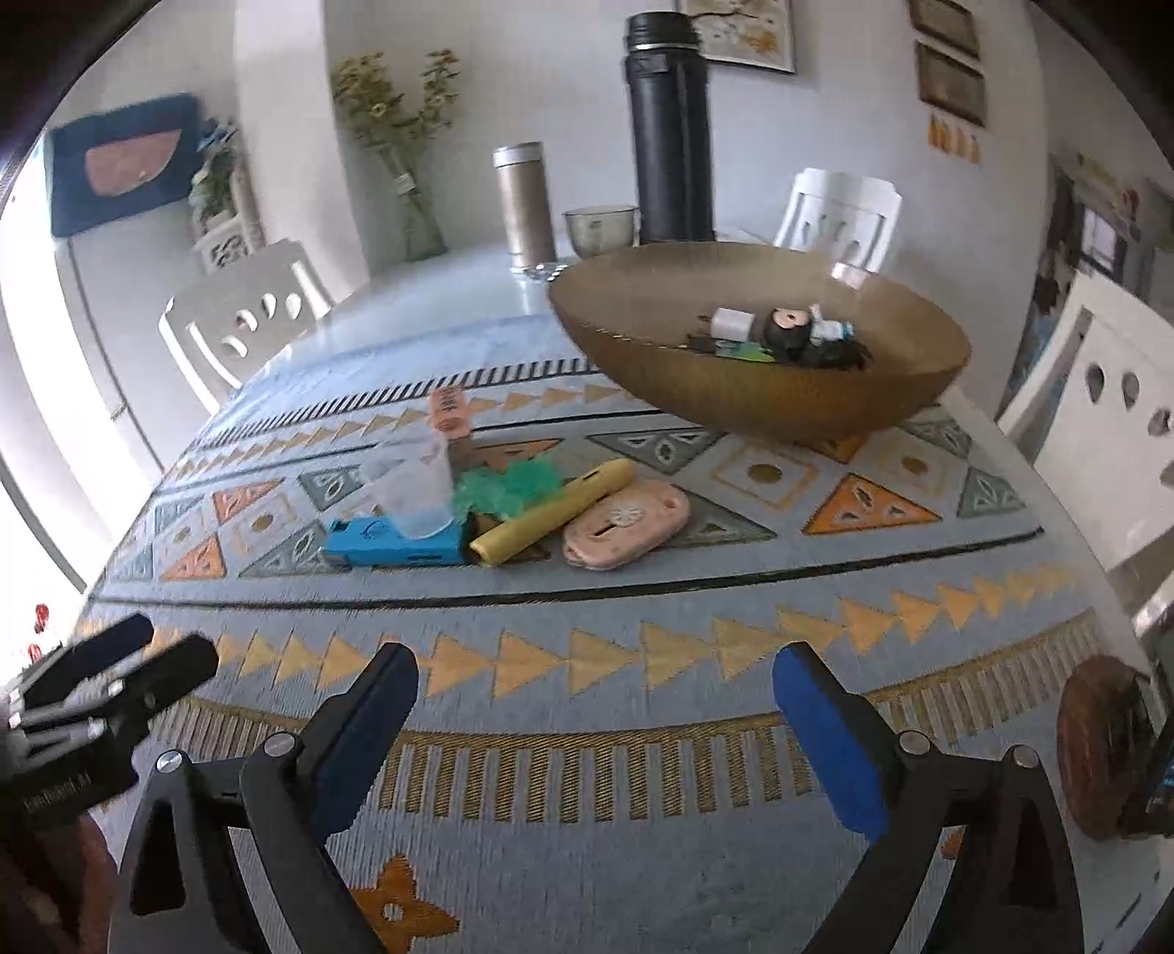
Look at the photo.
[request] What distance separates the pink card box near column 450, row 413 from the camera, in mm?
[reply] 210 millimeters
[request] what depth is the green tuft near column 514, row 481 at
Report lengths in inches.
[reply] 7.3 inches
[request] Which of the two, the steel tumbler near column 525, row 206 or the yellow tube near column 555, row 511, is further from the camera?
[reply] the steel tumbler
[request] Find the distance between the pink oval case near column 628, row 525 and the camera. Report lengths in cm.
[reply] 18.6 centimeters
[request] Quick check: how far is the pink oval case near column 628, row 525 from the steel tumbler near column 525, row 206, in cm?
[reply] 54.2 centimeters
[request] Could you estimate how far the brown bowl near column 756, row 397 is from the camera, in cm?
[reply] 16.9 centimeters
